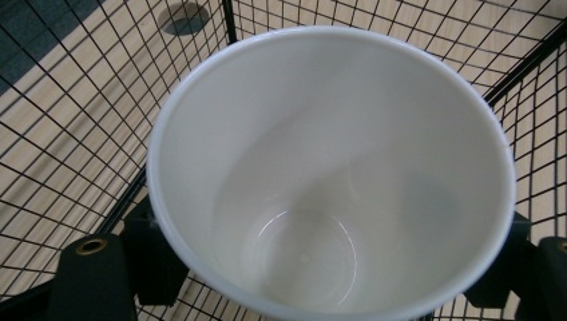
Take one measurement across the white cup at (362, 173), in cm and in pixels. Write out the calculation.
Real span: about 6.6 cm
Edges: (147, 173), (512, 173)
Span in the image = 512 - 147 = 365 px
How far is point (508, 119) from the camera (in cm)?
24.6
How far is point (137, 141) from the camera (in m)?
0.22
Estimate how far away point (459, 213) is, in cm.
6.1
